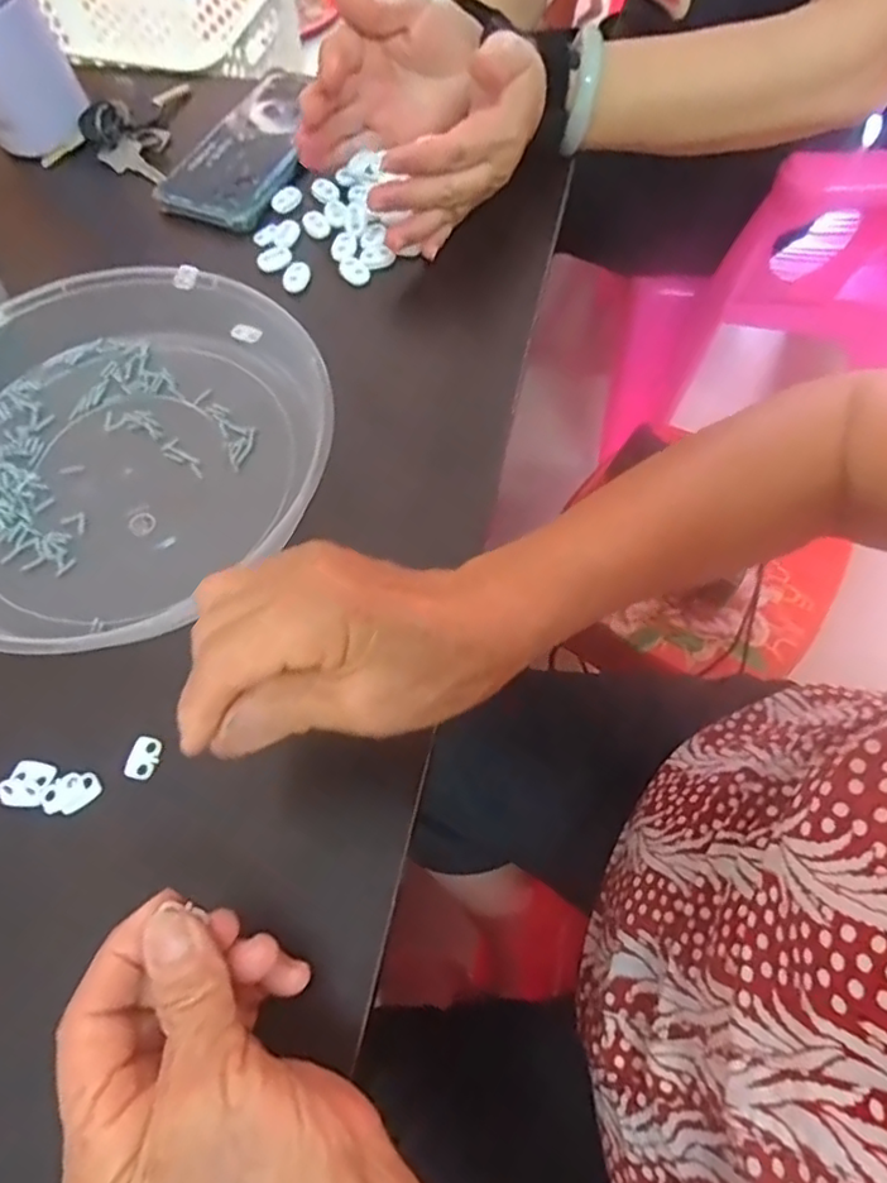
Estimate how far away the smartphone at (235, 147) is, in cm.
50.3
